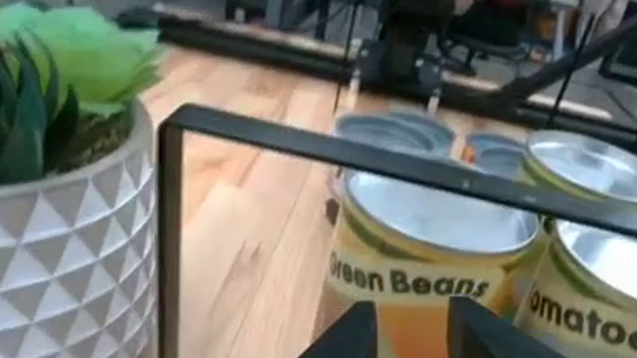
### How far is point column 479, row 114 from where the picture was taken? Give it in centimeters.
approximately 74.7 centimeters

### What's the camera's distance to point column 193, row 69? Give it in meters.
approximately 0.702 meters

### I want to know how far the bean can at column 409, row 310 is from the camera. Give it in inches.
approximately 6.6 inches

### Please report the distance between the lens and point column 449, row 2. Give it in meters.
approximately 0.677 meters

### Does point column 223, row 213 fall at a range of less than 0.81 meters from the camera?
yep

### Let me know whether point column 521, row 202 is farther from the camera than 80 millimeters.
yep

